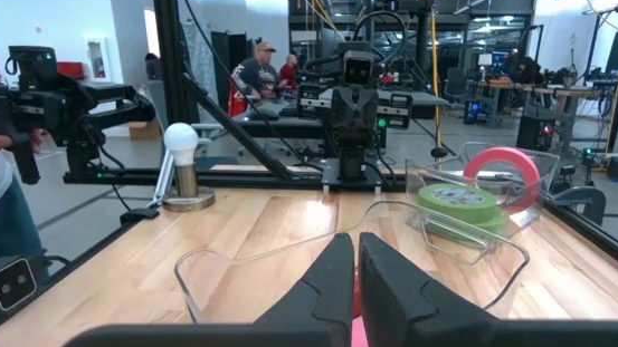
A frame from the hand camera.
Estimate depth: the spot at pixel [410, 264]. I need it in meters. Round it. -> Maybe 0.08 m.
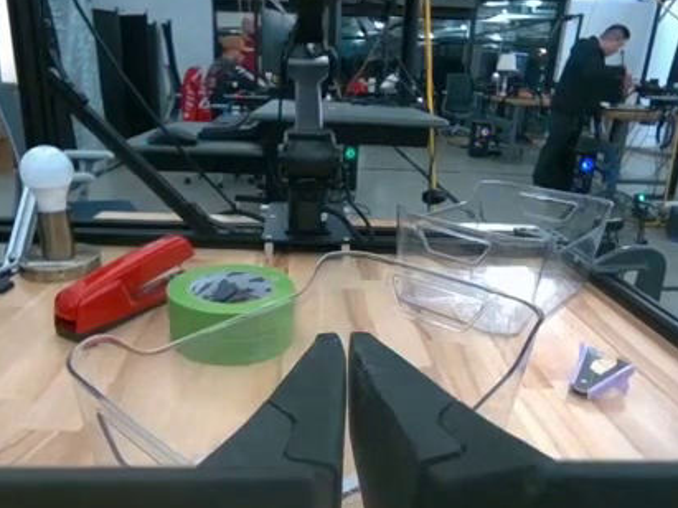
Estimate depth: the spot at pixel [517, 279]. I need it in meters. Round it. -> Maybe 0.59 m.
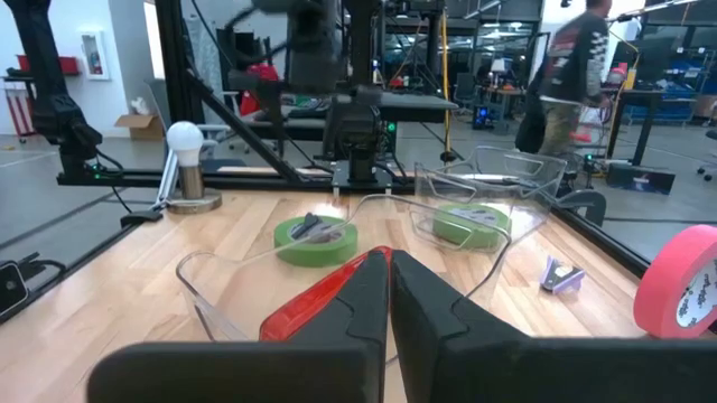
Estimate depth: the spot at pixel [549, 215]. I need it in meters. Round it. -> Maybe 0.68 m.
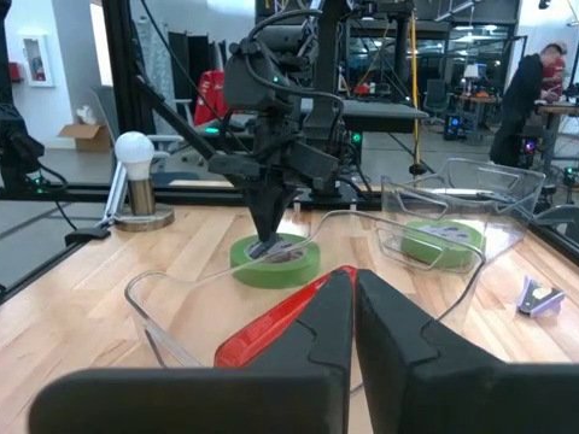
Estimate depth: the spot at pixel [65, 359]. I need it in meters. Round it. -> Maybe 0.36 m.
